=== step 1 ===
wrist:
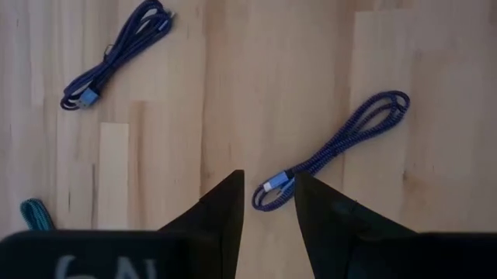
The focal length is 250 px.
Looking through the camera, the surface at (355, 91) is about 9 inches away.
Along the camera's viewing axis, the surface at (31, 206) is 13 inches out.
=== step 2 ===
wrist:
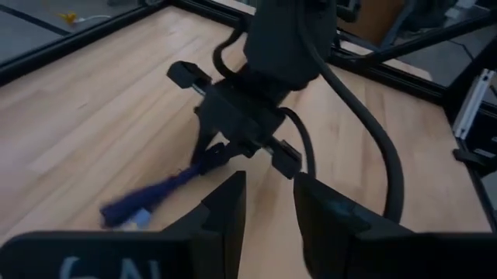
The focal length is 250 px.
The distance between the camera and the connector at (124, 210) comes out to 11 inches.
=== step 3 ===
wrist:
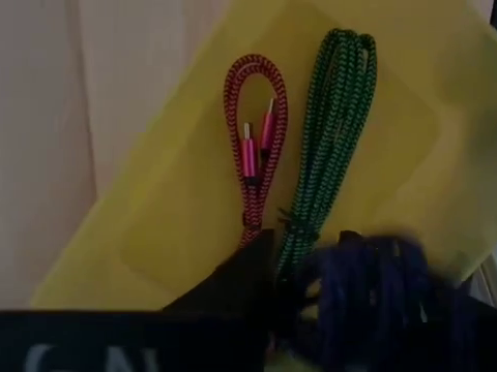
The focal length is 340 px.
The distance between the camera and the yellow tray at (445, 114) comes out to 7 inches.
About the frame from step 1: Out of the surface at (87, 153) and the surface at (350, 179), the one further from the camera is the surface at (87, 153).
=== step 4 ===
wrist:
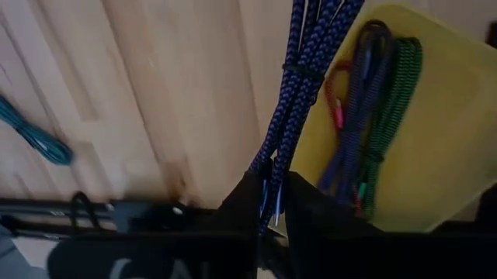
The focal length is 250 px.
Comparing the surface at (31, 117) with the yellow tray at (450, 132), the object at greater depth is the surface at (31, 117).
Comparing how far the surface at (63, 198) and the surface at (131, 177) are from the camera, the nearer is the surface at (131, 177).
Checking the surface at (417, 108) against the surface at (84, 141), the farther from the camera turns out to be the surface at (84, 141).
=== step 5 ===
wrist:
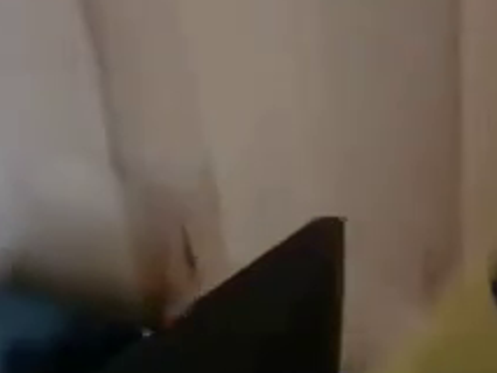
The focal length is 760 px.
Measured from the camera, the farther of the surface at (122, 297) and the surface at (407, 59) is the surface at (122, 297).
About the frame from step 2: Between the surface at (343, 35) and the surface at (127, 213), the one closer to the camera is the surface at (127, 213).
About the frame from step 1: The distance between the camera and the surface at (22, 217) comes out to 13 inches.
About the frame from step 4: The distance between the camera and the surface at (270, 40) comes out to 9 inches.
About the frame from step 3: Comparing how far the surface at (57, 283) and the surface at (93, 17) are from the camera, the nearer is the surface at (93, 17).
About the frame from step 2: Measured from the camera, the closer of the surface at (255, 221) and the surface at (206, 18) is the surface at (255, 221).
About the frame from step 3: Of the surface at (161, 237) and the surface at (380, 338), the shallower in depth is the surface at (380, 338).
